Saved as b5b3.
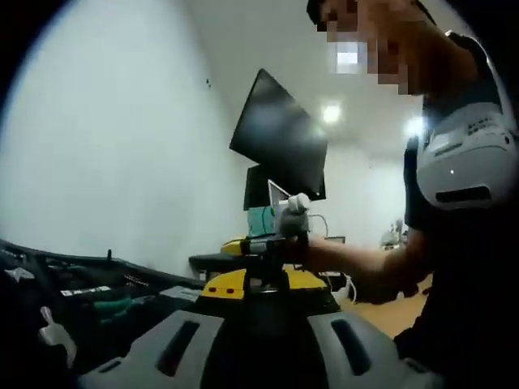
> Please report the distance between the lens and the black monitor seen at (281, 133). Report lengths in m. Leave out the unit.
0.65
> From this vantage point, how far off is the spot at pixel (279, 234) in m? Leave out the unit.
0.33
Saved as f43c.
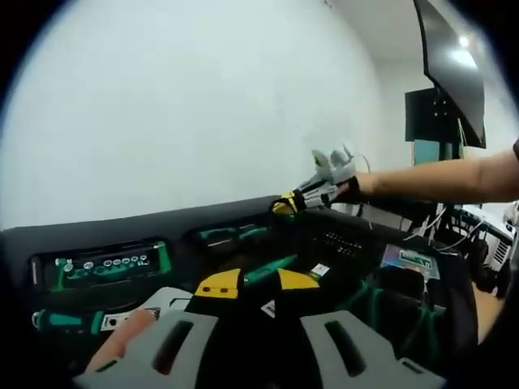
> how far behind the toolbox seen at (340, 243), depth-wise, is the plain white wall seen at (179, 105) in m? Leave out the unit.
0.13
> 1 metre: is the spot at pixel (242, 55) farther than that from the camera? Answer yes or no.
No
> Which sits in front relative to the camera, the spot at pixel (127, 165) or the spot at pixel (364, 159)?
spot at pixel (127, 165)
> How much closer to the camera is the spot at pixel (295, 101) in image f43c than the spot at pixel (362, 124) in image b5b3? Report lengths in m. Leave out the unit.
1.37
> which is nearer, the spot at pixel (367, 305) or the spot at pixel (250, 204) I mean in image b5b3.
spot at pixel (250, 204)
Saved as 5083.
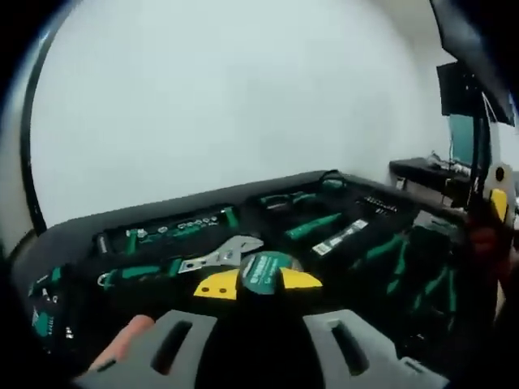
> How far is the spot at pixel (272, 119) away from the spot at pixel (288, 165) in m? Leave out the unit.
0.17
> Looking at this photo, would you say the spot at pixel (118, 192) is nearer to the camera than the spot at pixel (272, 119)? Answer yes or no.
Yes
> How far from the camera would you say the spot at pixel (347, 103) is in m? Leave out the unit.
0.62
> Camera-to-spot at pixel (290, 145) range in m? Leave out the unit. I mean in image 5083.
0.58
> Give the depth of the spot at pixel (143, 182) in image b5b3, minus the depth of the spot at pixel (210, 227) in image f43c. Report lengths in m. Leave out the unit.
0.45
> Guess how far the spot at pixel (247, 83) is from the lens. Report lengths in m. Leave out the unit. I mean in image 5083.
0.46
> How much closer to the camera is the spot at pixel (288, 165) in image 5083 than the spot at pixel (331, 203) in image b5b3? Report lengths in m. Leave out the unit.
1.88
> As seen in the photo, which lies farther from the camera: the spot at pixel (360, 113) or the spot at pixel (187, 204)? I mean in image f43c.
spot at pixel (360, 113)
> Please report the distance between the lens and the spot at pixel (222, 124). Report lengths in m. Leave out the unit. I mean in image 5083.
0.47
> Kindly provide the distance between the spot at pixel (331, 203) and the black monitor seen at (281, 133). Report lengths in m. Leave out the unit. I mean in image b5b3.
2.12
